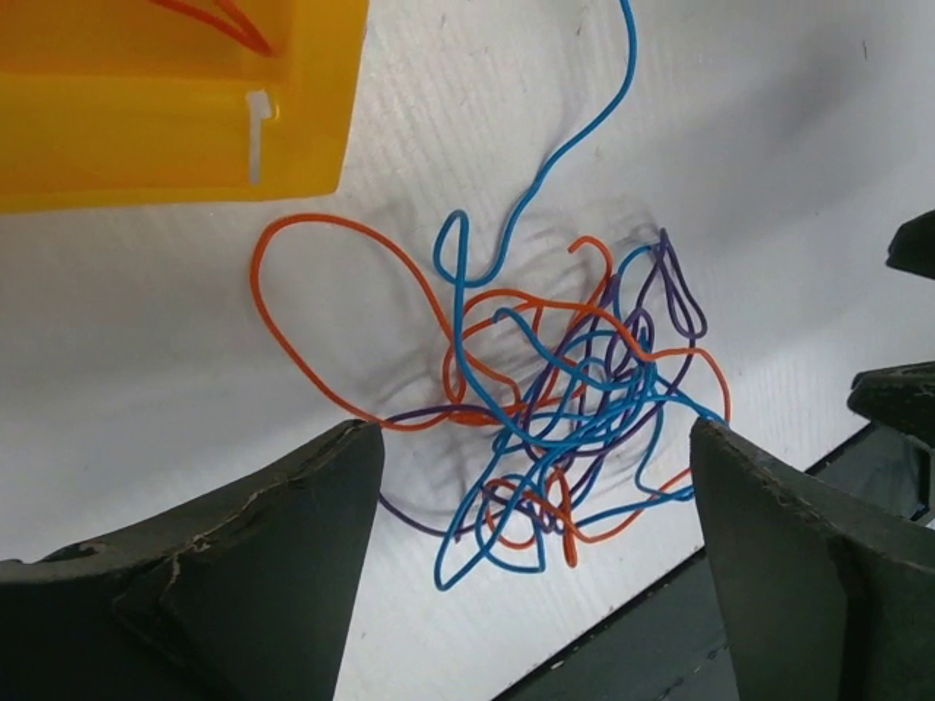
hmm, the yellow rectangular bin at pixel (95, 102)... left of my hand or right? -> left
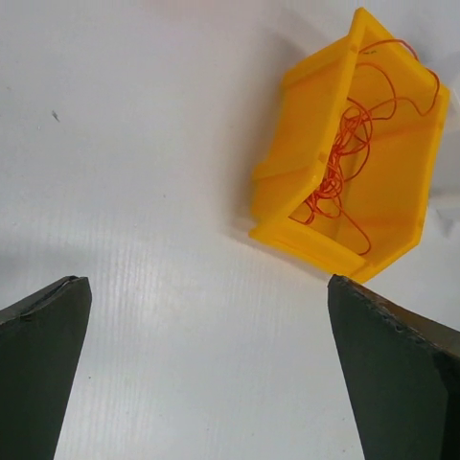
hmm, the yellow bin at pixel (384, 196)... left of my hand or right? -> right
